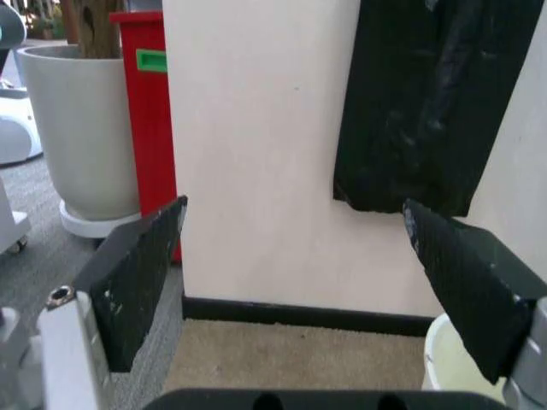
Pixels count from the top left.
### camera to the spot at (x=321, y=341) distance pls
76.2 cm or so.

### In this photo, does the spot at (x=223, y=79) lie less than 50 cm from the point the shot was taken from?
no

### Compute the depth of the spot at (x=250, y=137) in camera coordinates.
Roughly 63.4 cm.

